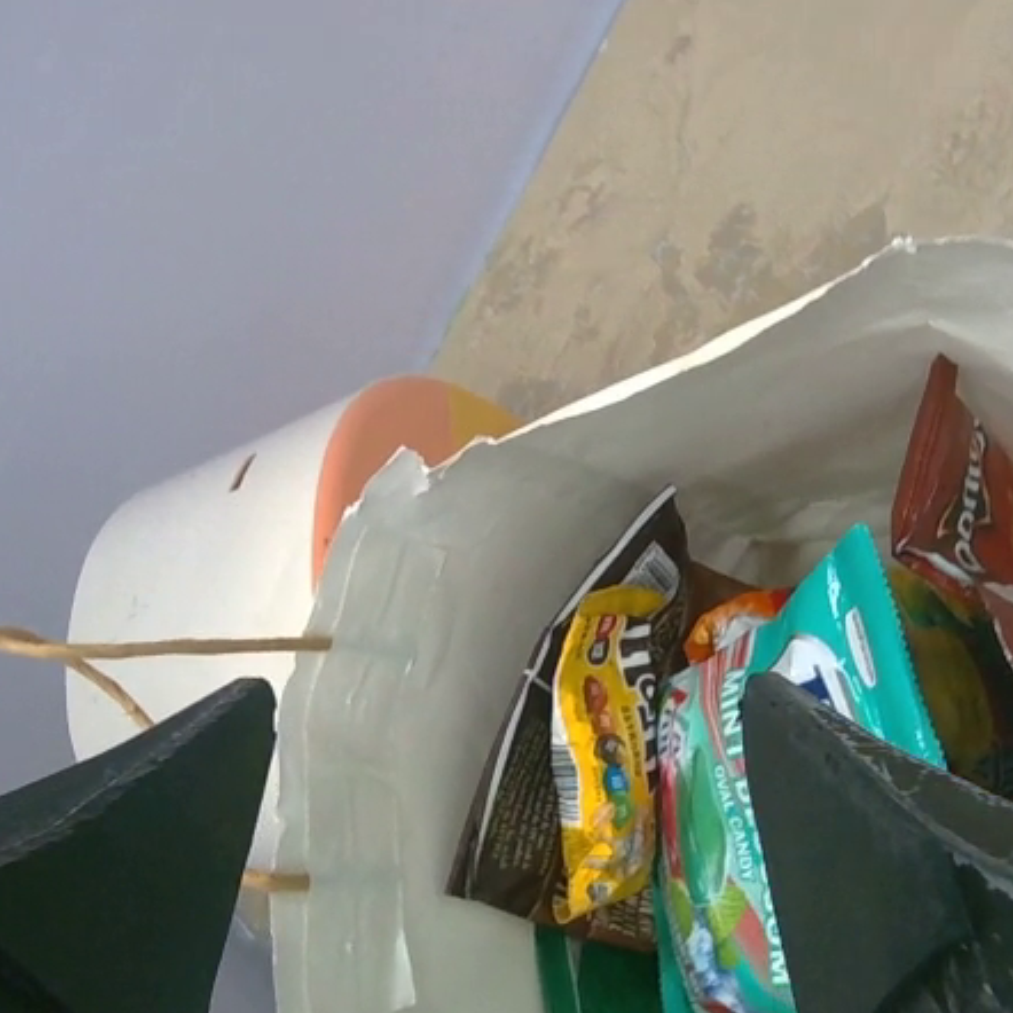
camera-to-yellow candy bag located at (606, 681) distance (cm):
33.2
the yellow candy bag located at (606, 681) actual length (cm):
11.6
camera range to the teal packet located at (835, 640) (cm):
26.4
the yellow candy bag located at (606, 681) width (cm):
3.9
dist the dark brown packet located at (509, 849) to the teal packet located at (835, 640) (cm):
13.4
